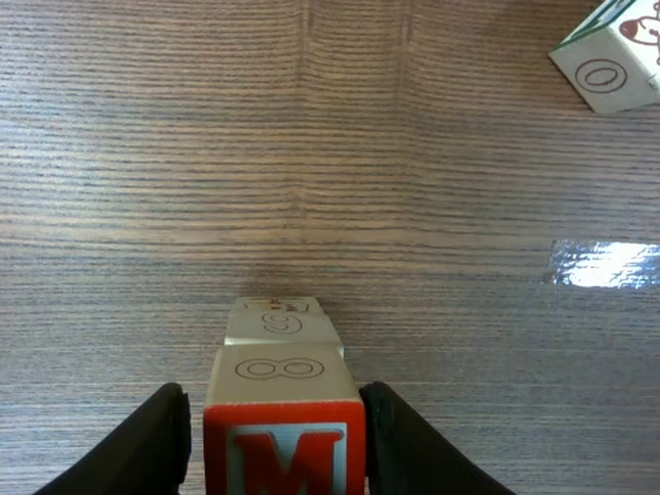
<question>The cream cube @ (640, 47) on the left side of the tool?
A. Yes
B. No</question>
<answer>B</answer>
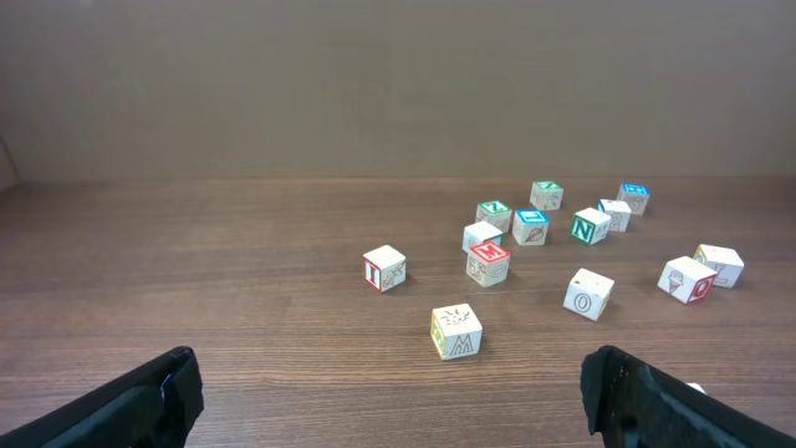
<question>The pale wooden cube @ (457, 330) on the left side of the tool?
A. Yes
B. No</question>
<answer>B</answer>
